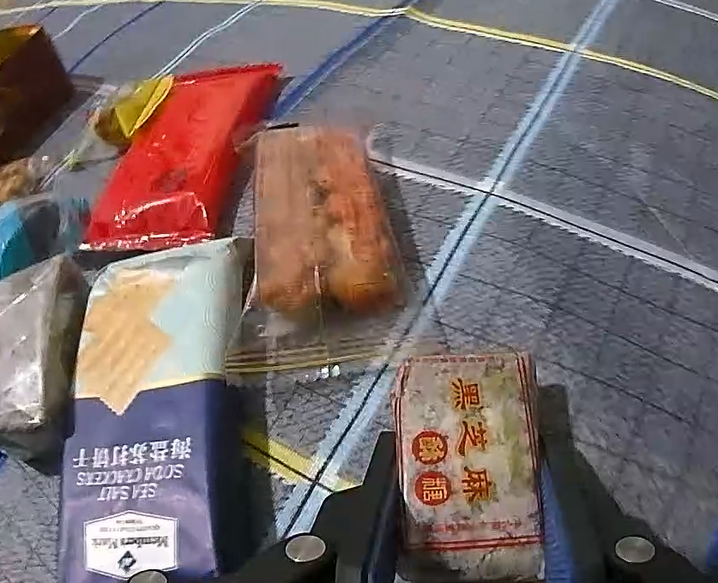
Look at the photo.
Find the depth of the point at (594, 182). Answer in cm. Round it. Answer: 17 cm
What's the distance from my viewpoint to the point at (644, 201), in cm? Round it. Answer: 16 cm
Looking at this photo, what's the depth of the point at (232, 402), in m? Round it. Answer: 0.14 m
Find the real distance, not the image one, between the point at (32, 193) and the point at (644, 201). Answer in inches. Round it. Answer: 11 in
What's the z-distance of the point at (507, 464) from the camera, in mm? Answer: 104 mm
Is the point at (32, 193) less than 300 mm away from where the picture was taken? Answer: Yes
